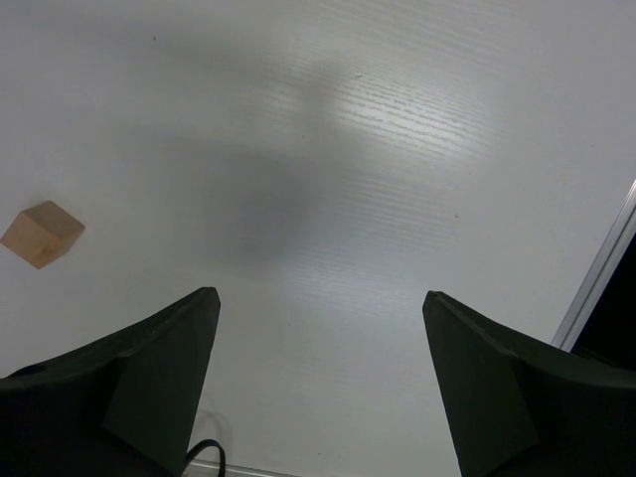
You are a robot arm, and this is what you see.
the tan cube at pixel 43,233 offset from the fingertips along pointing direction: 0.092 metres.
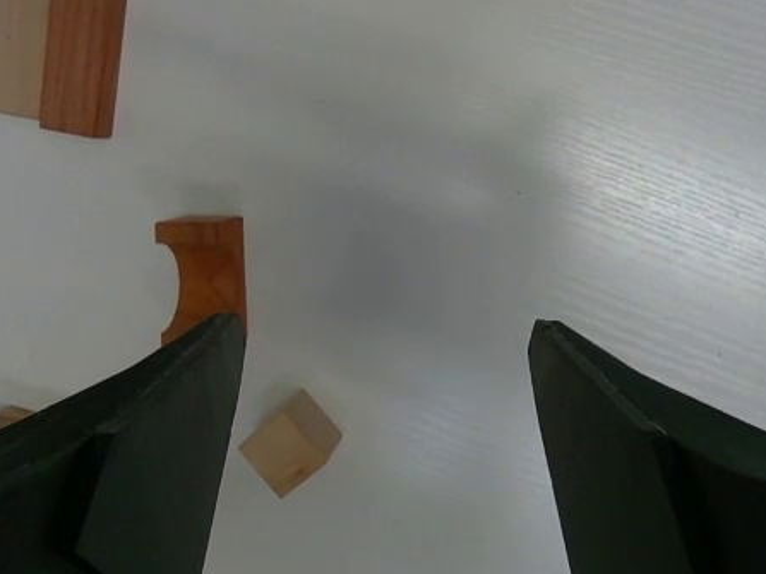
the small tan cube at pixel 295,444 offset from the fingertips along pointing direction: 0.045 metres.
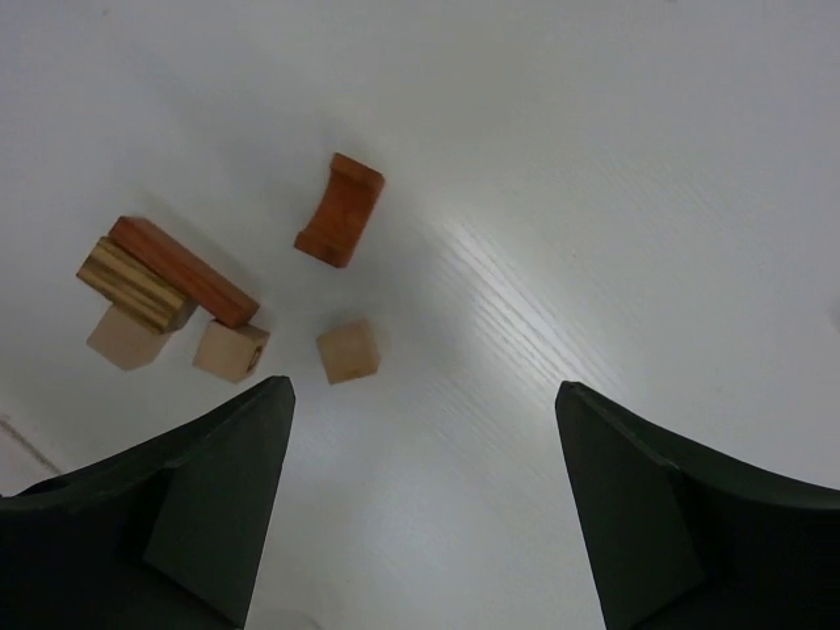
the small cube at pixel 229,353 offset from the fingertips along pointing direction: 0.104 metres.
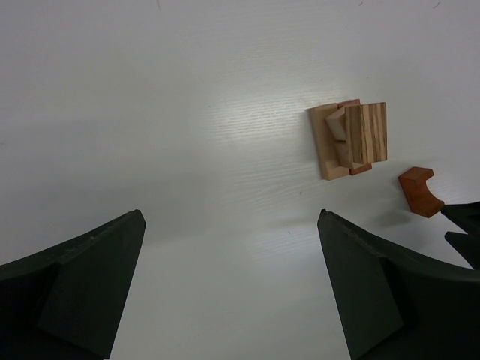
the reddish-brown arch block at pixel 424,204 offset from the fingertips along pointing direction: 0.142 metres.
